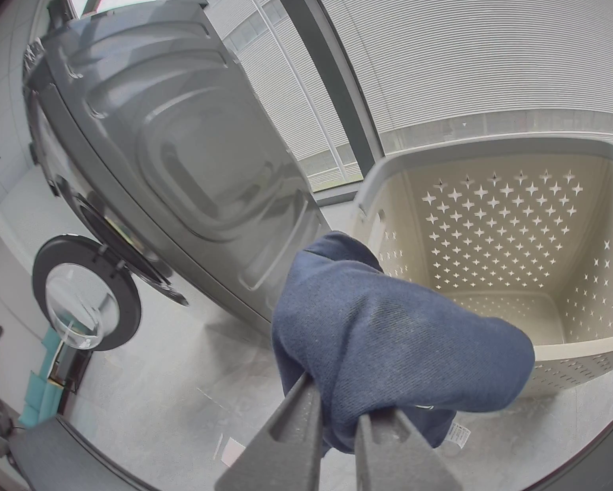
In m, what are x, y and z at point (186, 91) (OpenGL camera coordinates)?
(-0.213, 0.264, -0.284)

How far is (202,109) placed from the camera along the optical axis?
312 millimetres

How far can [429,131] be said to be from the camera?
0.645 metres

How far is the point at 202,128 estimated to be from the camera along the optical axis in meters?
0.314

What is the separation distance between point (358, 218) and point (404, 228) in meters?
0.141

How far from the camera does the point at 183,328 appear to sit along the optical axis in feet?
2.965

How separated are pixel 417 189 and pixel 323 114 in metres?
0.656

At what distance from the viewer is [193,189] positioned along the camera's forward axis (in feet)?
0.998

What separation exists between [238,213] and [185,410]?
72.4cm

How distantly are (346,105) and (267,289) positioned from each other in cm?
59.6

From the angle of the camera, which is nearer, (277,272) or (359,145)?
(277,272)

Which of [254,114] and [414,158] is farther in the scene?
[254,114]

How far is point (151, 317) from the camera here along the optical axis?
121.0cm

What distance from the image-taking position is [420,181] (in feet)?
0.861

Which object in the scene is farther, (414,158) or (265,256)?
(265,256)

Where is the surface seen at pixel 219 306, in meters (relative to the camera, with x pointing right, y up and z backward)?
(-0.152, -0.102, -0.336)

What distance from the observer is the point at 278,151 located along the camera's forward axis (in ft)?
1.537
